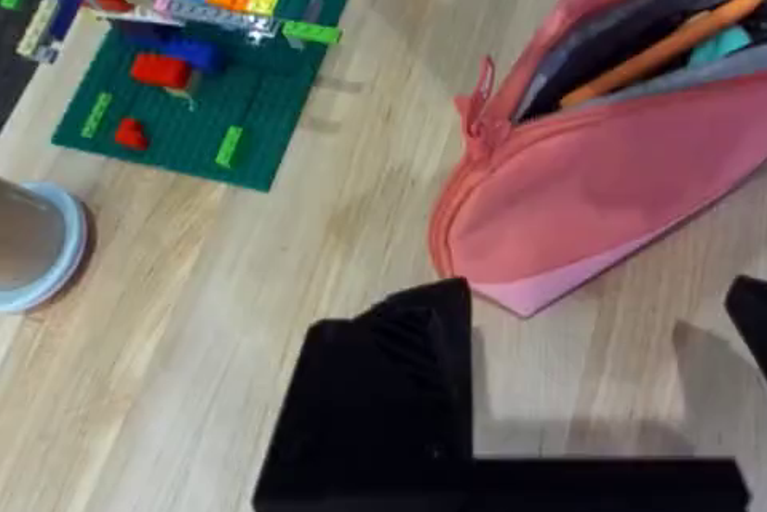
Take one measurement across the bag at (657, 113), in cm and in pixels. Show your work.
True span ≈ 12.0 cm
Edge pixels: (561, 0), (726, 194)
Span in pixels = √((726 − 561)² + (194 − 0)²) = 255 px
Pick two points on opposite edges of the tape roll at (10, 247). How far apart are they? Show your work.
True span ≈ 5.7 cm
Edge pixels: (13, 183), (13, 287)
Span in pixels = 287 − 183 = 104 px
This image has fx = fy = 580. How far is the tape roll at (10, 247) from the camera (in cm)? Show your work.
Distance = focal length × true span / span in pixels = 580 × 5.7 / 104 = 31.8 cm
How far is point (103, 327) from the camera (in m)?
0.332
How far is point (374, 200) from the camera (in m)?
0.333
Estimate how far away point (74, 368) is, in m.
0.326
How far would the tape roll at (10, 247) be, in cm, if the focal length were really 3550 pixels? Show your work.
Distance = focal length × true span / span in pixels = 3550 × 5.7 / 104 = 194.6 cm
